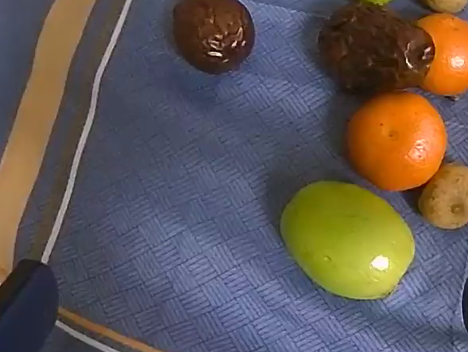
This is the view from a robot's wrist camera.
Is the green apple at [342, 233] narrow enough for a parallel gripper with a 60 millimeters stroke?
Answer: yep
In the wrist camera image, which vertical direction is the wrinkled brown avocado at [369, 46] from the green apple? Reply with down or up.
Answer: up
Say right or left: which way should the wrinkled brown avocado move to be centred horizontally in this photo?
Answer: left
Would moving the green apple left or right bring it to the horizontal centre of the image?
Answer: left
